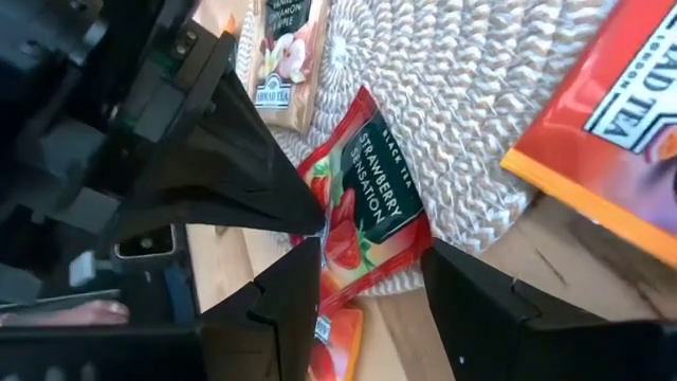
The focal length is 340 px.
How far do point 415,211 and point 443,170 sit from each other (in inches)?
0.68

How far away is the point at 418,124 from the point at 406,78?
0.059ft

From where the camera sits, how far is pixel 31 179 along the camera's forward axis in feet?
0.330

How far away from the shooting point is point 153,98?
10.7 cm

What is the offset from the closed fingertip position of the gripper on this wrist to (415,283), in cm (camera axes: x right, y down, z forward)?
(1.3, 1.4, 0.8)

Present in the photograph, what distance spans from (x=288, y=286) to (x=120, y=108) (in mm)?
76

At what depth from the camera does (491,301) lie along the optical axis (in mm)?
66

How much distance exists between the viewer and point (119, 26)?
97 millimetres

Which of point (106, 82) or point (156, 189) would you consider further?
point (156, 189)

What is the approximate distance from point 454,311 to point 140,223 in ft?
0.367

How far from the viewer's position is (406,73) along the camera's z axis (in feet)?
0.401

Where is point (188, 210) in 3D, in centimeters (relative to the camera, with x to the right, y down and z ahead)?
(-6.1, 0.8, 13.2)

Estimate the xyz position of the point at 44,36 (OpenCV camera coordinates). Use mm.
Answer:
(-76, -39, 86)

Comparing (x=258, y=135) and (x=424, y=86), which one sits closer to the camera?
(x=424, y=86)

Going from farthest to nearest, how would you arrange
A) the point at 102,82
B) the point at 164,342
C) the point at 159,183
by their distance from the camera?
the point at 159,183, the point at 102,82, the point at 164,342

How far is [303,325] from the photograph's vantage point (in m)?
0.077

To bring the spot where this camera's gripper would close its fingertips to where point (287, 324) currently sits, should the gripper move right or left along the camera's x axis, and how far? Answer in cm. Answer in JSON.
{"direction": "left", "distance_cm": 2.2}

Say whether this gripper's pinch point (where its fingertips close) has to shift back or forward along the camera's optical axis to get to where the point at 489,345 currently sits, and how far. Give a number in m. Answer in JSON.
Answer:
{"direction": "back", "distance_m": 0.042}

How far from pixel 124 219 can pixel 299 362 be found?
0.086 m

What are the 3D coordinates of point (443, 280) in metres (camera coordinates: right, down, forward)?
(0.025, 0.023, 0.087)

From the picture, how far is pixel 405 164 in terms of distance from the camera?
12.1 centimetres

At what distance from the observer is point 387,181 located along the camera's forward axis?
0.411 feet

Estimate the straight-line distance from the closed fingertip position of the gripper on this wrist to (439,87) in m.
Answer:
0.056

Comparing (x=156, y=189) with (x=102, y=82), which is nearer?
(x=102, y=82)

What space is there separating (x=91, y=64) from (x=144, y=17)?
0.023 meters

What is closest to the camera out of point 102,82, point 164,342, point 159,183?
point 164,342

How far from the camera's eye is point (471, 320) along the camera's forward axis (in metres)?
0.074
